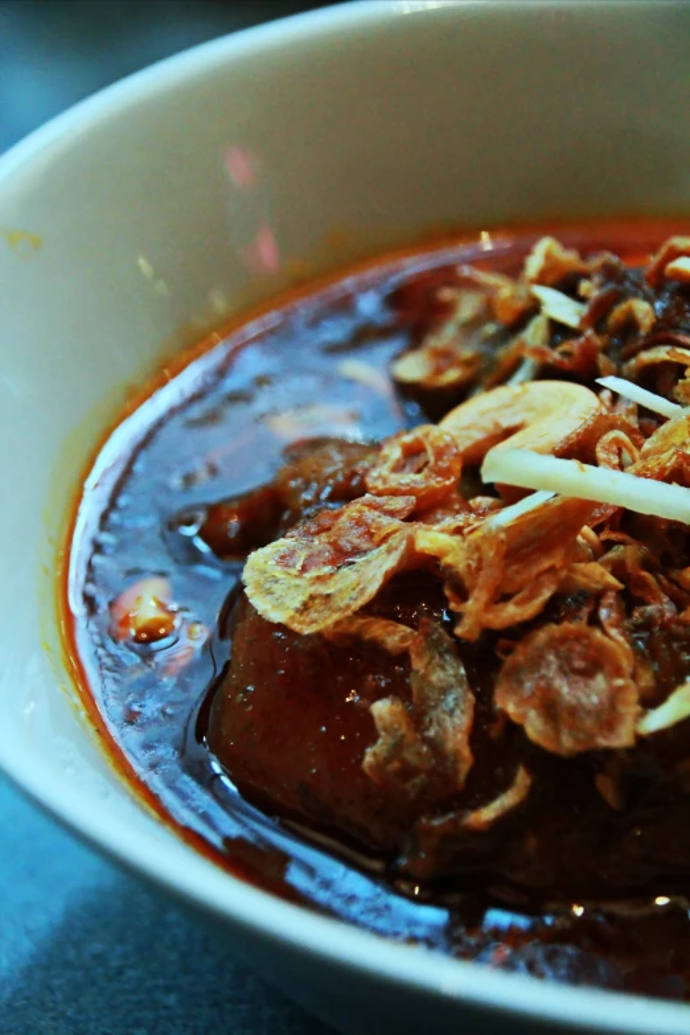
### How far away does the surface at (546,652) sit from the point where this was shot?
About 17.9 centimeters.

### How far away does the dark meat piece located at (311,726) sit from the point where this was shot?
About 19.3 centimeters.

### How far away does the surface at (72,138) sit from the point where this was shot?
About 24.0 centimeters.

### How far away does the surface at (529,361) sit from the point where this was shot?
About 24.9 centimeters.

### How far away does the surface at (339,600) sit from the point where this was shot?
About 18.8 centimeters.

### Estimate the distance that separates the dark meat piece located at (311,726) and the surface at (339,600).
About 1.6 centimeters.

